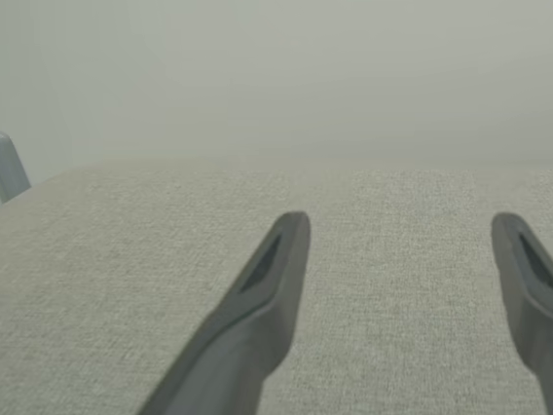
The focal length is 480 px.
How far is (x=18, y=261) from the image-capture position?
14.09 inches

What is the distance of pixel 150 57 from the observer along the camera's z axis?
0.779 m

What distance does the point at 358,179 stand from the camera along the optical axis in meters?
0.387

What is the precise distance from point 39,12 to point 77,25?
58 mm

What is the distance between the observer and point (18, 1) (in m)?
0.798

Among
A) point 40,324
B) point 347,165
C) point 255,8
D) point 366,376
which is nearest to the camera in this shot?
point 366,376

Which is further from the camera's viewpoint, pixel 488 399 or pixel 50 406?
pixel 50 406

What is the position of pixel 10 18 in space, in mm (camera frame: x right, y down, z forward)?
(-386, -284, 820)

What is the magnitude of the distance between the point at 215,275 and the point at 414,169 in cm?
18.4

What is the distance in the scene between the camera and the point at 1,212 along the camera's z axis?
0.444m

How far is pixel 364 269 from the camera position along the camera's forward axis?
0.281 meters

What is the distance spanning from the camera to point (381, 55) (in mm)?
654

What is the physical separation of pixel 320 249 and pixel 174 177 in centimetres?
18.6

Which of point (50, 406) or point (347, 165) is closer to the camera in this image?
point (50, 406)

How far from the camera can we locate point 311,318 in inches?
9.98

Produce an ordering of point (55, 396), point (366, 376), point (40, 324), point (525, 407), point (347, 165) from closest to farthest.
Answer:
point (525, 407), point (366, 376), point (55, 396), point (40, 324), point (347, 165)

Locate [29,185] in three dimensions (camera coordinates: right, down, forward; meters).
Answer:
(-0.434, -0.041, 1.009)

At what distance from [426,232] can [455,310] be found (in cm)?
7.6

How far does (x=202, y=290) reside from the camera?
0.952ft

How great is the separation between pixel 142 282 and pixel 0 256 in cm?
11.8

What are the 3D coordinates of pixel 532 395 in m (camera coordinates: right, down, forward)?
(0.108, 0.082, 0.187)

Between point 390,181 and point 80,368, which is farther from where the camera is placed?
point 390,181

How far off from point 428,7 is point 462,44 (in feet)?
0.221
